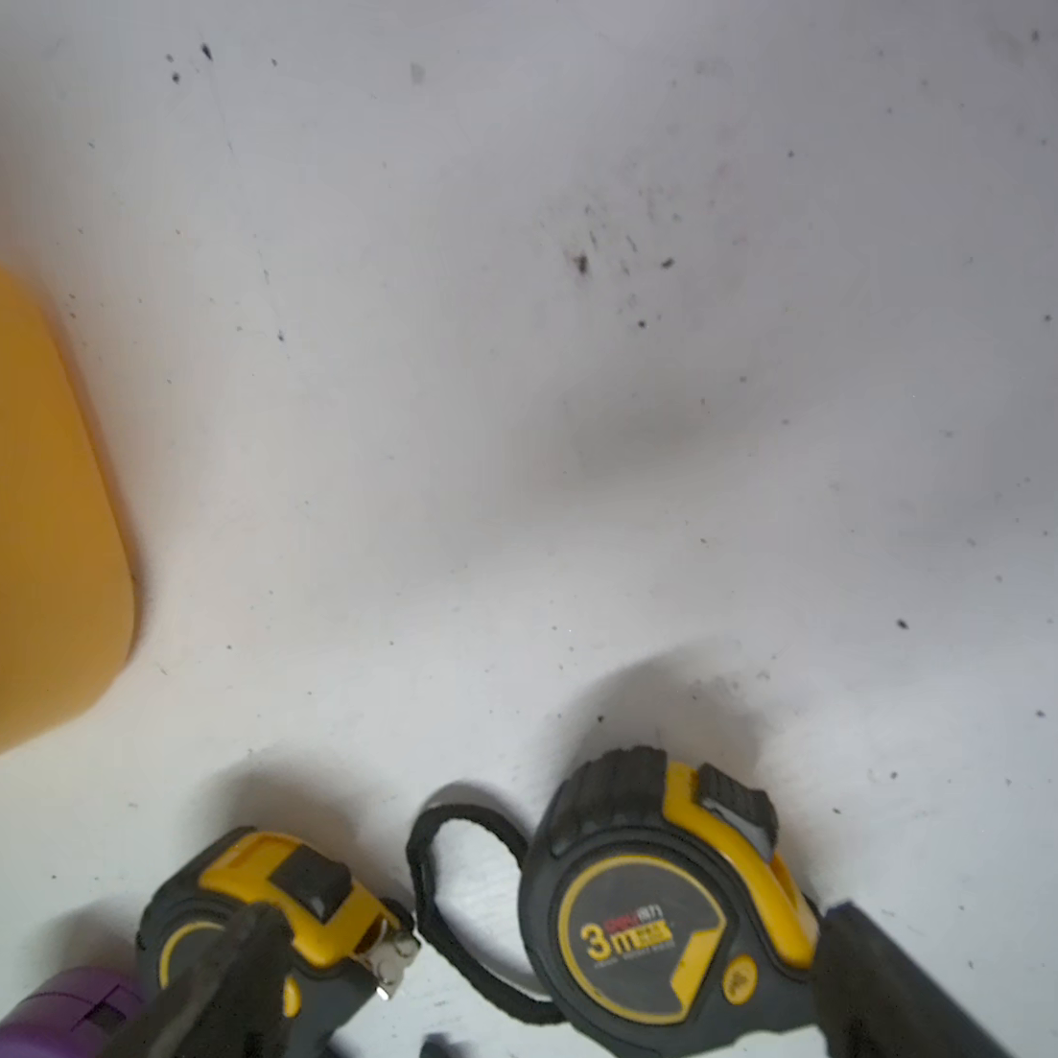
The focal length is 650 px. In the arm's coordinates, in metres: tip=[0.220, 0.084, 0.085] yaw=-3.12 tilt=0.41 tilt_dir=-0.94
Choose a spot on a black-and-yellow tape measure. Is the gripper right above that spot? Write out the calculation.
Black-and-yellow tape measure: at (670, 928)
Where the gripper would land: (599, 777)
Offset right in the image ≈ 0.017 m
Offset up in the image ≈ -0.026 m
Image right, in the arm's axes = (cos(yaw), sin(yaw)) = (cos(-3.12), sin(-3.12)) = (-1.000, -0.022)
Image up, in the arm's axes = (-sin(yaw), cos(yaw)) = (0.022, -1.000)
Move = offset right × image right + offset up × image up = 0.017 × (-1.000, -0.022) + (-0.026) × (0.022, -1.000) = (-0.018, 0.026) m
Target = tip + move = (0.220, 0.084) + (-0.018, 0.026) = (0.202, 0.110) m
Distance to move = √((-0.018)² + 0.026²) = 0.032 m
Lined up (within 0.02 m)? 0.032 ≥ 0.02, so no
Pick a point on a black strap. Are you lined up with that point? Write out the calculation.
Black strap: at (529, 1009)
Where the gripper would land: (599, 777)
Offset right in the image ≈ -0.023 m
Offset up in the image ≈ -0.079 m
Image right, in the arm's axes = (cos(yaw), sin(yaw)) = (cos(-3.12), sin(-3.12)) = (-1.000, -0.022)
Image up, in the arm's axes = (-sin(yaw), cos(yaw)) = (0.022, -1.000)
Move = offset right × image right + offset up × image up = -0.023 × (-1.000, -0.022) + (-0.079) × (0.022, -1.000) = (0.021, 0.080) m
Target = tip + move = (0.220, 0.084) + (0.021, 0.080) = (0.241, 0.164) m
Distance to move = √(0.021² + 0.080²) = 0.083 m
Lined up (within 0.02 m)? 0.083 ≥ 0.02, so no
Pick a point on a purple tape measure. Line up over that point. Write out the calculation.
Purple tape measure: at (62, 1024)
Where the gripper would land: (599, 777)
Offset right in the image ≈ -0.166 m
Offset up in the image ≈ -0.093 m
Image right, in the arm's axes = (cos(yaw), sin(yaw)) = (cos(-3.12), sin(-3.12)) = (-1.000, -0.022)
Image up, in the arm's axes = (-sin(yaw), cos(yaw)) = (0.022, -1.000)
Move = offset right × image right + offset up × image up = -0.166 × (-1.000, -0.022) + (-0.093) × (0.022, -1.000) = (0.164, 0.097) m
Target = tip + move = (0.220, 0.084) + (0.164, 0.097) = (0.384, 0.181) m
Distance to move = √(0.164² + 0.097²) = 0.191 m
Lined up before the move (within 0.02 m)? 0.191 ≥ 0.02, so no
